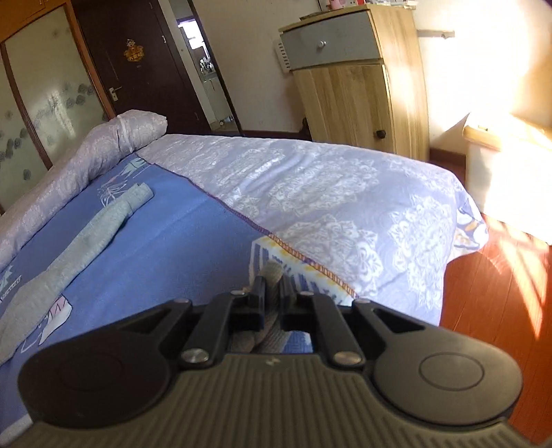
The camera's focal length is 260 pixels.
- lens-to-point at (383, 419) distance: 1.4 inches
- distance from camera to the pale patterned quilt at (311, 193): 9.2 inches
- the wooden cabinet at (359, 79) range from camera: 27.4 inches
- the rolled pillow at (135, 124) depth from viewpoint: 27.4 inches
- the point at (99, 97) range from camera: 52.8 inches
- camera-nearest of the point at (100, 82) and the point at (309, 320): The point at (309, 320)
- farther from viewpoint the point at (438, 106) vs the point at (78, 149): The point at (438, 106)
